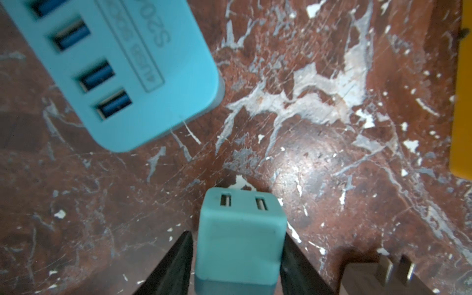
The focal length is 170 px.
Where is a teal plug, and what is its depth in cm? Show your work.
Location: (243, 218)
Endpoints: (197, 240), (282, 249)
Size in the image = sqrt((282 - 197)^2 + (249 - 240)^2) = 85 px
Real size ≈ 3.9 cm
Depth = focal length * real size / size in the image = 170 * 3.9 / 85 = 7.8 cm
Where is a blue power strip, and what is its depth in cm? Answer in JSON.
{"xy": [123, 54], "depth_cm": 5.2}
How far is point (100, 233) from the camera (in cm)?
10.2
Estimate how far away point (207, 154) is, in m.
0.09
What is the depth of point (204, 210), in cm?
7.4
